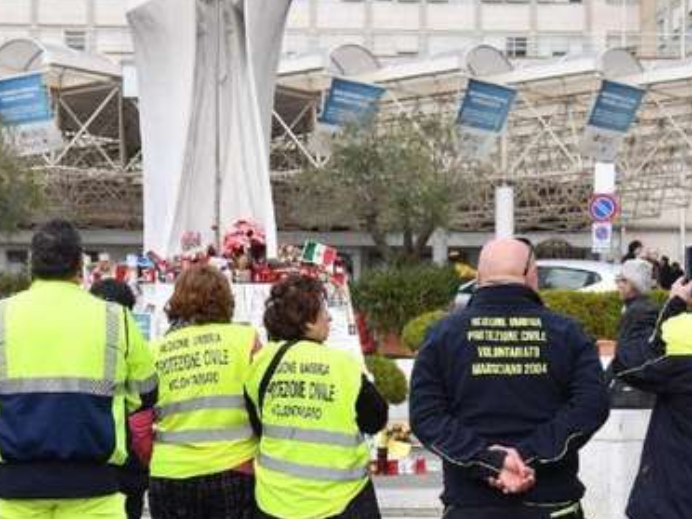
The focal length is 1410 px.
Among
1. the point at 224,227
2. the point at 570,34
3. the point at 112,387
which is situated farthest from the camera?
the point at 570,34

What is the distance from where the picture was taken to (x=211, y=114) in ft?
46.7

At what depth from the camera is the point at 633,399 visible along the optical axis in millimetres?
8911

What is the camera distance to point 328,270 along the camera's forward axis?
13064 mm

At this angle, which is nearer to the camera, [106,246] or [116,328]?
[116,328]

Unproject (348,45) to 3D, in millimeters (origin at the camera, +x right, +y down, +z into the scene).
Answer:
(55, -4934, 32768)

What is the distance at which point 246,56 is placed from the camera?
14115 millimetres

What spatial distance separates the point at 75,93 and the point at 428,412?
32.2 meters

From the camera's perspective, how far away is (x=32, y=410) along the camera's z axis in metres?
5.02

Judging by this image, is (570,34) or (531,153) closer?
(531,153)

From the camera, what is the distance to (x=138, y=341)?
17.5ft

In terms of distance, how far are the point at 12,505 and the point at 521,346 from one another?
6.38 ft

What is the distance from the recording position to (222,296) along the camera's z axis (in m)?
5.85

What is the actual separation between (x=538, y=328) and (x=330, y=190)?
27.2 metres

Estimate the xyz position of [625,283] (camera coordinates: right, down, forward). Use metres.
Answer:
(1.49, 0.13, 7.63)

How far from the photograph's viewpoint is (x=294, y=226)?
1751 inches

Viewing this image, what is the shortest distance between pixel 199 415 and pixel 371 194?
25.4 metres

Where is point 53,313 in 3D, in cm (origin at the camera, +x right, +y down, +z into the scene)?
(-107, 20, 509)

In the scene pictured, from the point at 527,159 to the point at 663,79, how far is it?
5538 mm

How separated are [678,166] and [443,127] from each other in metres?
8.88

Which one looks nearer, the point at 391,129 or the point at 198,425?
the point at 198,425

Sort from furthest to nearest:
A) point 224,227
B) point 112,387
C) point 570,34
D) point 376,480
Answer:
point 570,34 → point 224,227 → point 376,480 → point 112,387

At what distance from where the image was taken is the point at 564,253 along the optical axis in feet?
145
